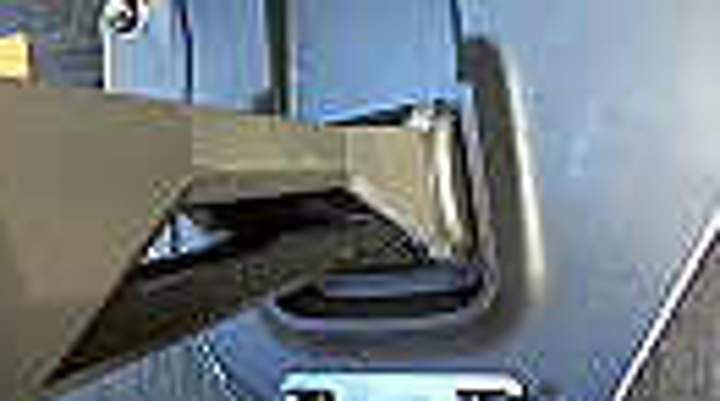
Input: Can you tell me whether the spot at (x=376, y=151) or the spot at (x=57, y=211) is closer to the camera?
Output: The spot at (x=57, y=211)
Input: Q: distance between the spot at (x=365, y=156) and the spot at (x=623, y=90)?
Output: 22.0cm
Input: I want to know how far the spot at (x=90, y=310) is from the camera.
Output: 11.0cm
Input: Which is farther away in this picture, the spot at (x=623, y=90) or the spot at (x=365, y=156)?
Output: The spot at (x=623, y=90)
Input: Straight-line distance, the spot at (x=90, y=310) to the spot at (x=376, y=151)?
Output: 18.7cm
